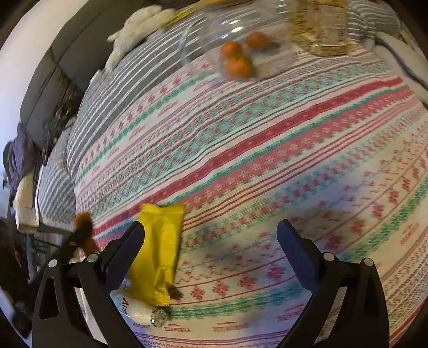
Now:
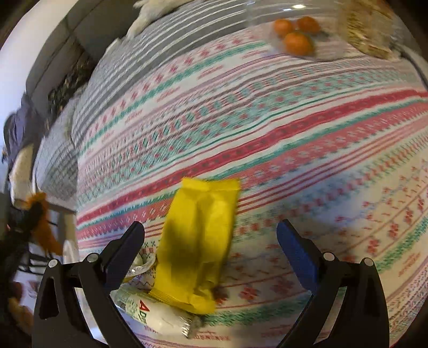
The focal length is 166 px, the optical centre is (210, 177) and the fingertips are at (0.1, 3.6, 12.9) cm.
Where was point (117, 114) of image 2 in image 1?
[101, 149]
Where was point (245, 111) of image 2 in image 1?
[189, 146]
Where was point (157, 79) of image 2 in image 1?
[128, 117]
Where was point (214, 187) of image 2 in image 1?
[164, 212]
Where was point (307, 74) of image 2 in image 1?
[246, 98]
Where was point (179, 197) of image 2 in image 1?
[141, 220]
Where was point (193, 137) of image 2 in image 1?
[153, 172]
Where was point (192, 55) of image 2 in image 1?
[154, 92]
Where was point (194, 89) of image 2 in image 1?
[155, 127]
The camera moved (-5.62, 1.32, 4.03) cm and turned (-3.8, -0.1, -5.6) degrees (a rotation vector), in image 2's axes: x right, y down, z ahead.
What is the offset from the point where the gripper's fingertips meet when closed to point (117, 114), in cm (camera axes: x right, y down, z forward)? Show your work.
Match in image 1: (101, 149)
Lens distortion: too large to triangulate
Estimated depth ≈ 25.1 cm
Right of the camera ≈ -17.1 cm
Down from the camera ≈ -11.6 cm
Offset = (right, down, depth) - fingertips = (-17.1, -11.6, 25.1) - (0.1, 3.6, 12.9) = (-17.2, -15.2, 12.2) cm
Between the fingers? no
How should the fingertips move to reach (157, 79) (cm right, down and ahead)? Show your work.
Match in image 1: (128, 117)
Lens distortion: too large to triangulate
Estimated depth ≈ 22.8 cm
Right of the camera ≈ -8.8 cm
Down from the camera ≈ -16.2 cm
Offset = (right, down, depth) - fingertips = (-8.8, -16.2, 22.8) - (0.1, 3.6, 12.9) = (-8.9, -19.8, 9.9) cm
Between the fingers? no
